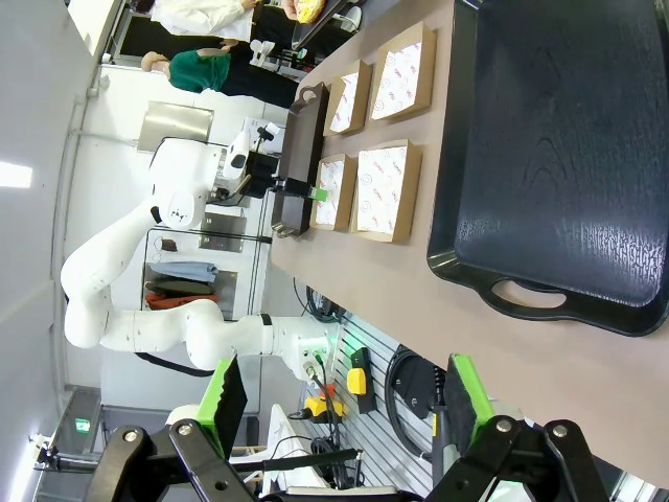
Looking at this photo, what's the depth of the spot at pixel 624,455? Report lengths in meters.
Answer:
It's 0.21 meters away.
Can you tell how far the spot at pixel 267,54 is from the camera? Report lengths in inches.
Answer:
Roughly 101 inches from the viewpoint.
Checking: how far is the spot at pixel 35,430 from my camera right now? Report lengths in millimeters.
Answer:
About 2356 millimeters.
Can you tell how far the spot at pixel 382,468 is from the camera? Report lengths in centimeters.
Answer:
That's 74 centimeters.
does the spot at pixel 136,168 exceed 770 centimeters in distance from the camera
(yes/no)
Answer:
No.
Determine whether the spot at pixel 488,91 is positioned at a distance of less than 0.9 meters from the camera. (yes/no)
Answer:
Yes.
